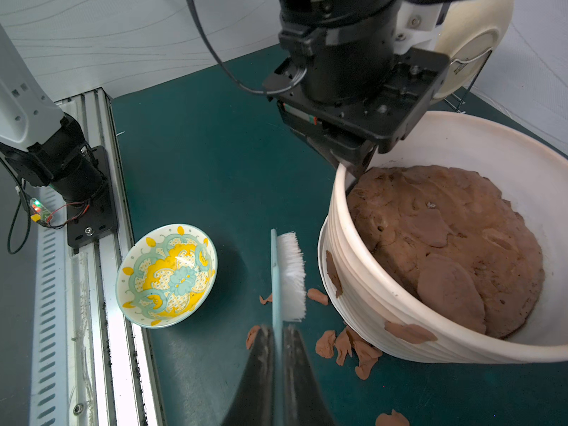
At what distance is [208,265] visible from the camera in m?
0.322

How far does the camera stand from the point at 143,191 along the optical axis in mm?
421

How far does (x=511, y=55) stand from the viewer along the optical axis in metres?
0.478

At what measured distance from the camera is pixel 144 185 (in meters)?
0.427

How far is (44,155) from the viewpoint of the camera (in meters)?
0.297

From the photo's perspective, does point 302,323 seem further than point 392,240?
Yes

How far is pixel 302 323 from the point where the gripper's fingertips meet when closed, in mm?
237

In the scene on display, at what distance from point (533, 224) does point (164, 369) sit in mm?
425

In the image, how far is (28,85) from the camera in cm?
25.1

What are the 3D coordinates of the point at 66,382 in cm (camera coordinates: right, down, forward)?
(-26.2, 19.0, 27.3)

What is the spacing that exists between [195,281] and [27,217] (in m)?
0.323

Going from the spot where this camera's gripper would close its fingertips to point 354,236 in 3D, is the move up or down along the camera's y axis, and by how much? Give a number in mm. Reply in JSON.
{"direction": "up", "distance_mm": 33}

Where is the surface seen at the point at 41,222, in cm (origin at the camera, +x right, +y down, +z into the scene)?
(-40.0, 1.4, 36.7)

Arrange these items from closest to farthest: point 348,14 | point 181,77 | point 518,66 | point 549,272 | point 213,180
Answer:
point 348,14 → point 549,272 → point 213,180 → point 518,66 → point 181,77

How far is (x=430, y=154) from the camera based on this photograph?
0.275 m

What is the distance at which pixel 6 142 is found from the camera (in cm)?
26.5

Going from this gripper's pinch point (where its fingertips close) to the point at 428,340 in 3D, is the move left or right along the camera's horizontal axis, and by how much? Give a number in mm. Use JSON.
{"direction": "right", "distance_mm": 101}

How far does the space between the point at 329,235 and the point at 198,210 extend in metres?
0.256

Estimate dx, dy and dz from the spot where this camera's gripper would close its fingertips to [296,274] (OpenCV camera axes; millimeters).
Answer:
(11, -24, 12)

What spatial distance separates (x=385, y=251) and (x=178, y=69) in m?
0.649

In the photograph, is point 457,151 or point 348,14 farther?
point 457,151

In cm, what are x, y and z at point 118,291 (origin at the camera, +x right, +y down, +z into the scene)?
(-19.8, 8.7, 27.4)

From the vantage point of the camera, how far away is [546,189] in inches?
9.43

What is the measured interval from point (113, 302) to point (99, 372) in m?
0.077

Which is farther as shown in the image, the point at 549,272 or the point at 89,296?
the point at 89,296

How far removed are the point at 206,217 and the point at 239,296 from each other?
137 mm

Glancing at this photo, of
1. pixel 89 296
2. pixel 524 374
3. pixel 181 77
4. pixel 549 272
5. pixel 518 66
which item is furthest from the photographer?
pixel 181 77
